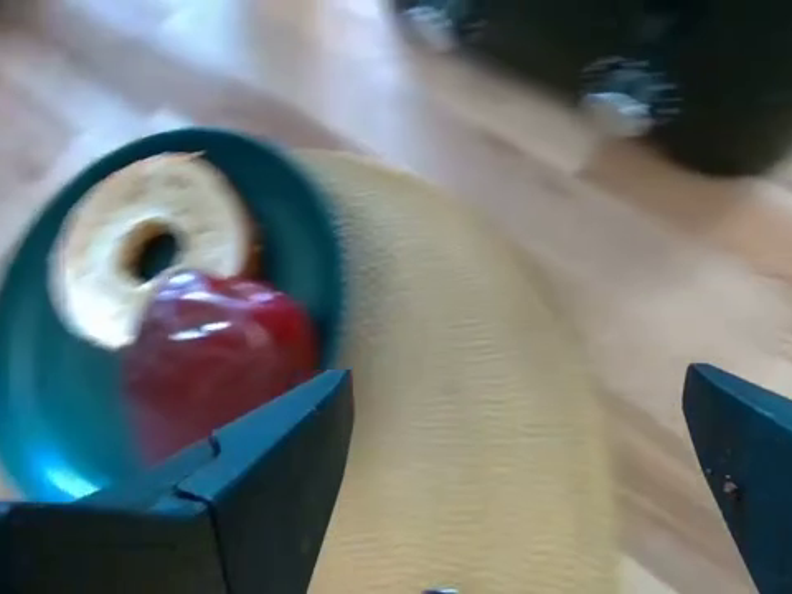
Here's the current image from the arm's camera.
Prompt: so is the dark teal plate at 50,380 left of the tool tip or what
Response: Yes

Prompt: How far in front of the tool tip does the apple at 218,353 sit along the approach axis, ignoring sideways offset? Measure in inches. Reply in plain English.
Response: The forward offset of the apple at 218,353 from the gripper's fingertips along the gripper's axis is 3.2 inches.

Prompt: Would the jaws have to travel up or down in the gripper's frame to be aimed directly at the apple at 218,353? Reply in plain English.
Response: For pointing at the apple at 218,353, the required vertical shift in the tool frame is down.

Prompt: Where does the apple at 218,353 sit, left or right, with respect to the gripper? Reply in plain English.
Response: With respect to the fingers, the apple at 218,353 is located on the left.

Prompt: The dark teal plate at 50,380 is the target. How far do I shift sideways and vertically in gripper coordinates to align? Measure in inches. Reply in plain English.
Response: In the tool frame, pointing the fingers straight at the dark teal plate at 50,380 calls for a shift of 8.9 inches left and 3.1 inches down.

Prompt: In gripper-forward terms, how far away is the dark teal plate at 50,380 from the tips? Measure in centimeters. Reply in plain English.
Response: Along the gripper's pointing direction, the dark teal plate at 50,380 lies ahead of the fingertips by 14.5 centimeters.

